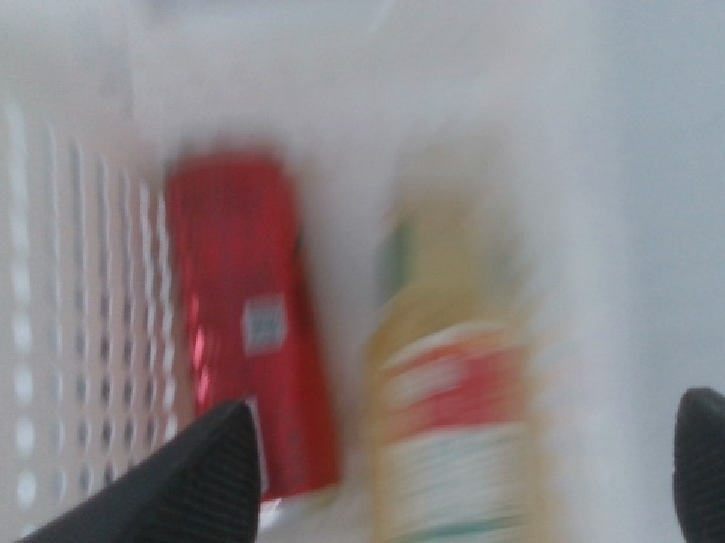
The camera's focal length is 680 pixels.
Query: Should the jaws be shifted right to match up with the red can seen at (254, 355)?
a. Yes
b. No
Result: b.
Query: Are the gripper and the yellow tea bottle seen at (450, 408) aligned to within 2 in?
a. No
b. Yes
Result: a.
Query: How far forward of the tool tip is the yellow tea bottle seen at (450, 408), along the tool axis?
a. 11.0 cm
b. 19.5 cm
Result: a.
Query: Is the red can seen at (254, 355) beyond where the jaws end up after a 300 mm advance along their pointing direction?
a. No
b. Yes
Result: a.
